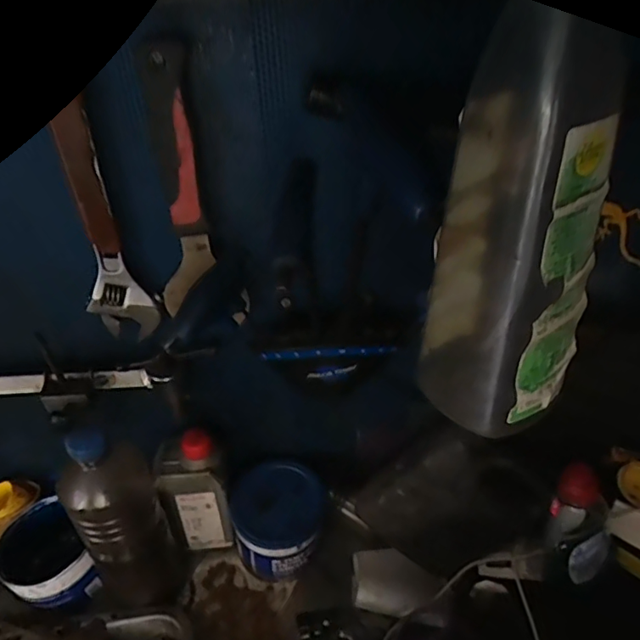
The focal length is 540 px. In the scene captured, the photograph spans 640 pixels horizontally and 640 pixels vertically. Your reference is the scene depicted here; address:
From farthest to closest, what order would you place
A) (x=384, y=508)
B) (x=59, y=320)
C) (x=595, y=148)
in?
(x=384, y=508)
(x=59, y=320)
(x=595, y=148)

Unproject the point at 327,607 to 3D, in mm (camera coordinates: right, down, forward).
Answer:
(8, 316, 593)

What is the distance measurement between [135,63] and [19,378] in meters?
0.321

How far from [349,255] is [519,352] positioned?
21.5 centimetres

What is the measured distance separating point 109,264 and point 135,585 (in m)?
0.323

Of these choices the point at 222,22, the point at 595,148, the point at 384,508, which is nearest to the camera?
the point at 595,148

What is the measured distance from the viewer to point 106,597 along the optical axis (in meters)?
0.565

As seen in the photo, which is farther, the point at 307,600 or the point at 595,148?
the point at 307,600

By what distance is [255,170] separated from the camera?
426 millimetres

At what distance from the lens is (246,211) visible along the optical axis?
43.8cm

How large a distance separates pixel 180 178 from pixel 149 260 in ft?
0.288

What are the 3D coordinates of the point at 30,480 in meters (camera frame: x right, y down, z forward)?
(-0.336, 0.186, 0.624)

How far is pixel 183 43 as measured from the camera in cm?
37.2

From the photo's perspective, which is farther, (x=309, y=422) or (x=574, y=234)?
(x=309, y=422)

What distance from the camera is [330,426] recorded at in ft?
2.004

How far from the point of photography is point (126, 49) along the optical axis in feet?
1.197

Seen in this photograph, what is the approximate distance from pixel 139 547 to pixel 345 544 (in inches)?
9.43

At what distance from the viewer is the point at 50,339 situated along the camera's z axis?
50.6cm

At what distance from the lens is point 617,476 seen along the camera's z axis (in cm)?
59.9

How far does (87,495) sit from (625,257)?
0.536 metres

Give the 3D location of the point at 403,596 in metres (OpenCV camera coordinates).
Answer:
(0.088, 0.289, 0.564)

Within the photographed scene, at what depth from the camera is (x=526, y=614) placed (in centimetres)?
53.5

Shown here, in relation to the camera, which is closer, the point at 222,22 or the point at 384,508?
the point at 222,22
